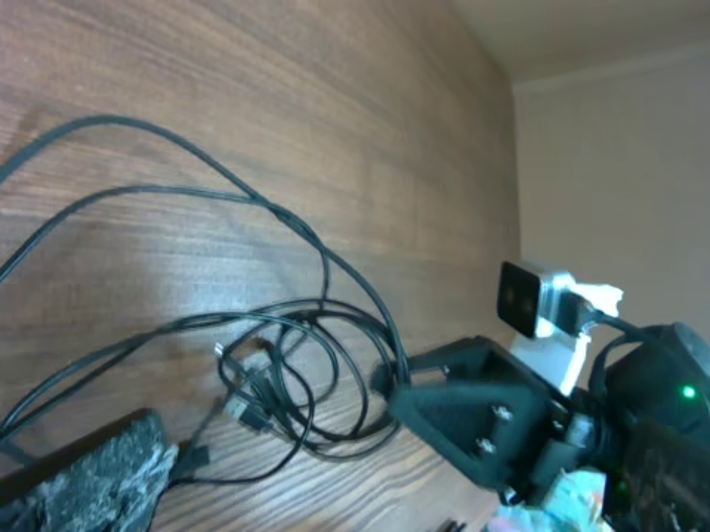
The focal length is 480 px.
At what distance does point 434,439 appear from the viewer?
0.242 metres

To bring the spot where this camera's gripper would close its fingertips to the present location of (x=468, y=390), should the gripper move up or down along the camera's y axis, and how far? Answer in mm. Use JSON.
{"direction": "down", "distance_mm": 30}

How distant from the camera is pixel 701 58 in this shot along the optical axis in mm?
790

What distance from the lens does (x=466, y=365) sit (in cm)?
27.6

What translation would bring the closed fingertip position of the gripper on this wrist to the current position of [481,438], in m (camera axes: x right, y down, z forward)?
(0.057, 0.056, 0.150)

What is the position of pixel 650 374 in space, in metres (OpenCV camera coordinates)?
(0.174, 0.064, 0.266)

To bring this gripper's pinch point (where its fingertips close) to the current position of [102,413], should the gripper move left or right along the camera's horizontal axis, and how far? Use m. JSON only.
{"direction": "left", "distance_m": 0.140}

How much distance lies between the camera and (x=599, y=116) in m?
0.888

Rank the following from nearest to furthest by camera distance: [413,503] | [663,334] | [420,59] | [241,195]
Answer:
[663,334] < [241,195] < [413,503] < [420,59]

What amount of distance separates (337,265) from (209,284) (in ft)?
0.449

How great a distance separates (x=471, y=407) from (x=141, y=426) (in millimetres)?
185

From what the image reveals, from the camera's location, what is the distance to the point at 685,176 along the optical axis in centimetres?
80.3

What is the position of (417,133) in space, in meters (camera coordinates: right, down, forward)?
(0.079, -0.164, 0.592)

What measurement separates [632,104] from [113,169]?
0.910 meters

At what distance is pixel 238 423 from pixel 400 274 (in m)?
0.255

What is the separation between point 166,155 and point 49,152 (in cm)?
6.5

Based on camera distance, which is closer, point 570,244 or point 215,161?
point 215,161

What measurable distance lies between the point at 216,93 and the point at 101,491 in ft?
1.005

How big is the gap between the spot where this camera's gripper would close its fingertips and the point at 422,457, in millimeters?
500

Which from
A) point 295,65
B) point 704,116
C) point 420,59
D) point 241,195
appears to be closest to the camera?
point 241,195

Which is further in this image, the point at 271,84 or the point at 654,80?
the point at 654,80

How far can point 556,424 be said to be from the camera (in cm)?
24.8

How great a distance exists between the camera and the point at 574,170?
2.993ft

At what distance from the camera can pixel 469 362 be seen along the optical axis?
27.7 cm

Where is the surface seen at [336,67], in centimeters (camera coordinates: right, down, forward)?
(-1.6, -18.7, 45.6)

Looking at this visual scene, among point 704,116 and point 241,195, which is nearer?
point 241,195

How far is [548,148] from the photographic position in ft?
3.091
